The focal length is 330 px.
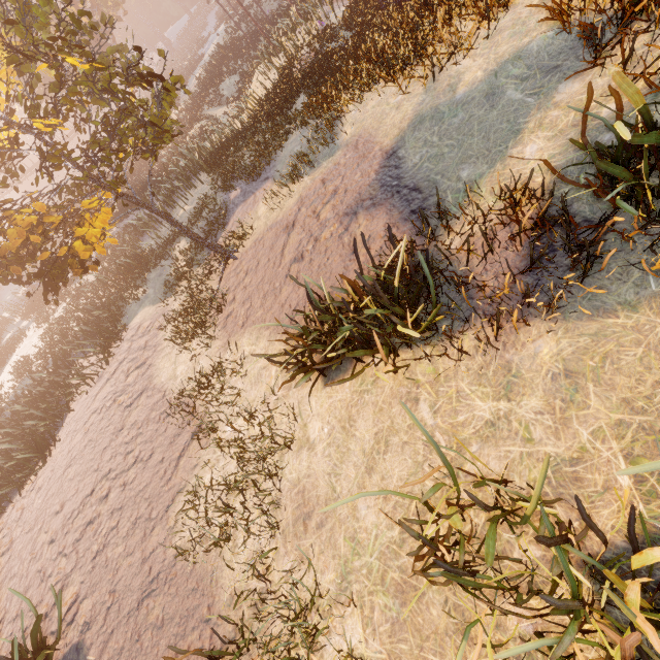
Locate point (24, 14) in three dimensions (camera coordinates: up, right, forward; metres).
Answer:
(4.65, -4.52, 4.88)

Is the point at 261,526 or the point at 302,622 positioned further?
the point at 261,526

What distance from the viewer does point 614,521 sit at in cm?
262

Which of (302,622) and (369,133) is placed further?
(369,133)

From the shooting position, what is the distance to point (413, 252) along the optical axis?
16.2 feet

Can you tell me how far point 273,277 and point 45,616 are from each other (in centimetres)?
747

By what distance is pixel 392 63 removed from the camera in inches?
289

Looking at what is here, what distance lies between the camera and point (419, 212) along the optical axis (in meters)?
5.40

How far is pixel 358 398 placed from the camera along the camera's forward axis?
15.5ft

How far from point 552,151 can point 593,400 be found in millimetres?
3233

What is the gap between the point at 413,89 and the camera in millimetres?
6930

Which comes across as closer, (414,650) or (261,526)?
(414,650)

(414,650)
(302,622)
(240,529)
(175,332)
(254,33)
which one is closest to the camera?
(414,650)

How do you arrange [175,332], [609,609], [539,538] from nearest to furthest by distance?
[539,538] < [609,609] < [175,332]

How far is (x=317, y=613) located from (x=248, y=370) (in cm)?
417

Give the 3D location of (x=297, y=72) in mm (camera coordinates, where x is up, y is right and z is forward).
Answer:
(11464, -1447, 14703)

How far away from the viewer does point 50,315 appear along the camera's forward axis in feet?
59.3

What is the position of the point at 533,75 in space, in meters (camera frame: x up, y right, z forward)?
(3.80, 3.04, 4.93)

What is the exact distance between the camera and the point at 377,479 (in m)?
4.04

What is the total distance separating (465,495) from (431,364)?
59.2 inches

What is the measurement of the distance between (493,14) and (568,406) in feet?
23.0

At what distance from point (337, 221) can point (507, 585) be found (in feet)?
20.2

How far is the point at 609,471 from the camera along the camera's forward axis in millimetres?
2752
